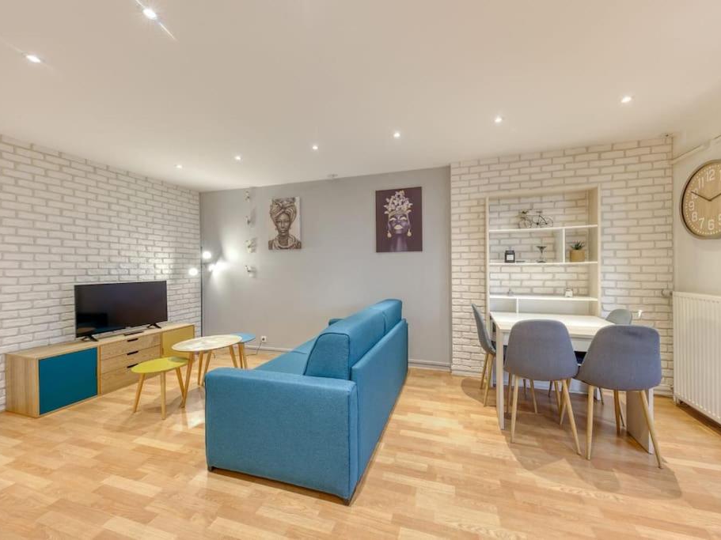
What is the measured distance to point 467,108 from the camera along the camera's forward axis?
2.23 meters

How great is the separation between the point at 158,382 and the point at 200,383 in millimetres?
630

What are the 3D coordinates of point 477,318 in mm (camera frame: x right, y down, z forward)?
(1108, 454, 2647)

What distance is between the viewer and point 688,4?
1309mm

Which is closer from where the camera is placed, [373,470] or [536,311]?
[373,470]

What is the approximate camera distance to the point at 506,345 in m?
2.65

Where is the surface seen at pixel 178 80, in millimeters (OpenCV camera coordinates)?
(-1177, -1236, 1916)

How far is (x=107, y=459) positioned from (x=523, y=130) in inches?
164

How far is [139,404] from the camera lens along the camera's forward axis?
9.37 feet

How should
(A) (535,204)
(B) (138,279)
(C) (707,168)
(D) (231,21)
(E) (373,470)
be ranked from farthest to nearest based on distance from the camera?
1. (B) (138,279)
2. (A) (535,204)
3. (C) (707,168)
4. (E) (373,470)
5. (D) (231,21)

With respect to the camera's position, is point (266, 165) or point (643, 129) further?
point (266, 165)

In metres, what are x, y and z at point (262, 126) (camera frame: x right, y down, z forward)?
(-0.84, -1.25, 2.53)

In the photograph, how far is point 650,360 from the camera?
1.81 m

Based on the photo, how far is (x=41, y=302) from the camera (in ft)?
9.74

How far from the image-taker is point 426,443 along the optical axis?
210cm

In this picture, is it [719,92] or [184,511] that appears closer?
[184,511]

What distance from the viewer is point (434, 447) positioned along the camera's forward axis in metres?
2.06

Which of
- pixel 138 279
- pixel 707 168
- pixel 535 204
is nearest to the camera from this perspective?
pixel 707 168

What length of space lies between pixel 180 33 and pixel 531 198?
3.31m

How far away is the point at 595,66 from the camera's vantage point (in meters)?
1.73

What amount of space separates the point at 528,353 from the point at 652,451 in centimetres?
103

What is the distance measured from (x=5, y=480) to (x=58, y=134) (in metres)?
2.74

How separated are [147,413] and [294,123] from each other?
2.90m
